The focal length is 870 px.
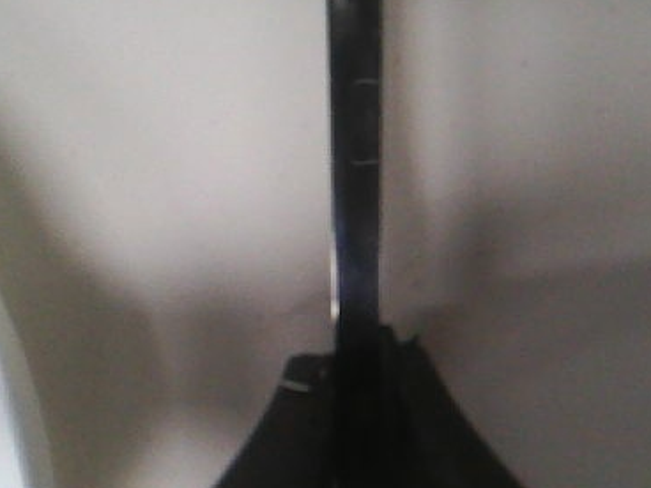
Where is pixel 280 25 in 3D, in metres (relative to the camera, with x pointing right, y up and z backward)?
(-0.007, 0.032, -0.125)

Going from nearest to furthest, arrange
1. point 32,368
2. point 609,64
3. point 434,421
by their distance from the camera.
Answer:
point 434,421 → point 609,64 → point 32,368

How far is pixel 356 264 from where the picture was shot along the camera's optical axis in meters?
0.125

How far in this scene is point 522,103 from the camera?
0.122 meters

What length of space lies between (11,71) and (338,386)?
0.223 feet

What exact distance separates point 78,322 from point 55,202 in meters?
0.019

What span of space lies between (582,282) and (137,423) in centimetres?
7.1

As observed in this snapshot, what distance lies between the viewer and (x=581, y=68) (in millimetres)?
120

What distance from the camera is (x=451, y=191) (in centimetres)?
12.6

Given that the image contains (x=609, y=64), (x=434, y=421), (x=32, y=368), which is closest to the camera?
(x=434, y=421)

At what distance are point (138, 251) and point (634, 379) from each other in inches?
2.96

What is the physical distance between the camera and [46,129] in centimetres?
13.3

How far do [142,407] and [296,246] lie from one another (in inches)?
1.39

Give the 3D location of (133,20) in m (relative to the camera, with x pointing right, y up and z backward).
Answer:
(-0.028, 0.033, -0.128)

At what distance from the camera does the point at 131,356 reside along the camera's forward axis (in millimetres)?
137

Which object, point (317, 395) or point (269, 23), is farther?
point (269, 23)

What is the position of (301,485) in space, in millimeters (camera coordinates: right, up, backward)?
(-2, -22, -83)

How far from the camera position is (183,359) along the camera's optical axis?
5.35 inches

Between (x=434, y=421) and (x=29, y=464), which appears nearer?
(x=434, y=421)

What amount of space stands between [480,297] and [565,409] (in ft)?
0.067

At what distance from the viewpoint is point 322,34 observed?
0.125 metres

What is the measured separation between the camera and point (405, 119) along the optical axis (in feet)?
0.409
